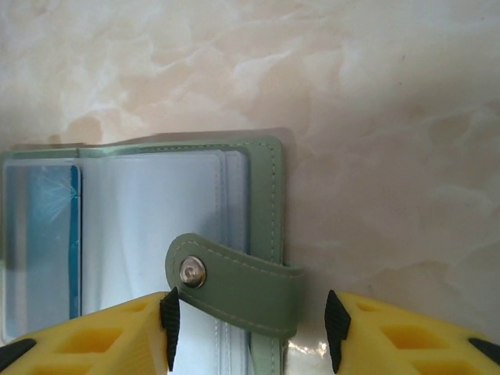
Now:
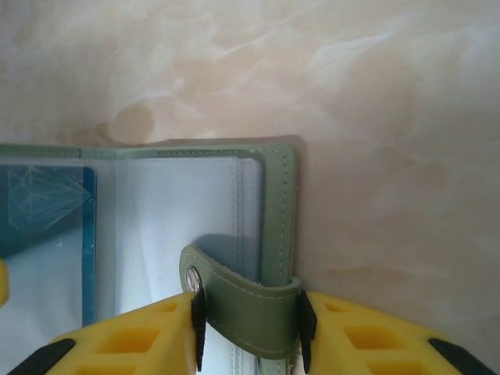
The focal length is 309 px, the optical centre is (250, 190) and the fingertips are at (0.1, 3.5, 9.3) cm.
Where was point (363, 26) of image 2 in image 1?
[270, 46]
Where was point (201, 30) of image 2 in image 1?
[141, 50]
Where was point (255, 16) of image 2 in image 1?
[185, 37]
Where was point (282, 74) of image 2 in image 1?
[209, 86]
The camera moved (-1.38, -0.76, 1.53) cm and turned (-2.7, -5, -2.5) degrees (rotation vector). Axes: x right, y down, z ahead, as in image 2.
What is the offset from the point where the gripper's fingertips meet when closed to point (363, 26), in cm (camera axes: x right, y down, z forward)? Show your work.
In image 1: (270, 46)
Lens distortion: small
Without the rotation = (270, 46) rotated by (2.7, 5, 2.5) degrees = (305, 28)
Shift in x = 305 - 363 = -58 px
Pixels from centre = 305 - 250 = 55 px
Depth = (focal length * move right - pixels from centre * move ahead) / shift = (309 * (-1.38) - 55 * 1.53) / (-58) = (-426.42 - 84.15) / (-58) = -510.57 / (-58) = 8.8 cm
Right of the camera = (x - centre x) * depth / focal length = (363 - 250) * 8.8 / 309 = 3.2 cm
Down from the camera = (y - centre y) * depth / focal length = (26 - 190) * 8.8 / 309 = -4.7 cm
From the fingertips = (right, down, depth) - fingertips = (3.2, -4.7, 8.8) - (0.1, 3.5, 9.3) = (3.1, -8.2, -0.5) cm
Between the fingers? no
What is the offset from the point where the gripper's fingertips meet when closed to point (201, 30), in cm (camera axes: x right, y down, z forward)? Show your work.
In image 1: (141, 50)
Lens distortion: small
Without the rotation = (141, 50) rotated by (2.7, 5, 2.5) degrees = (175, 32)
Shift in x = 175 - 201 = -26 px
Pixels from centre = 175 - 250 = -75 px
Depth = (focal length * move right - pixels from centre * move ahead) / shift = (309 * (-1.38) - (-75) * 1.53) / (-26) = (-426.42 - (-114.75)) / (-26) = -311.67 / (-26) = 12.0 cm
Right of the camera = (x - centre x) * depth / focal length = (201 - 250) * 12.0 / 309 = -1.9 cm
Down from the camera = (y - centre y) * depth / focal length = (30 - 190) * 12.0 / 309 = -6.2 cm
From the fingertips = (right, down, depth) - fingertips = (-1.9, -6.2, 12.0) - (0.1, 3.5, 9.3) = (-2.0, -9.7, 2.7) cm
Between the fingers? no
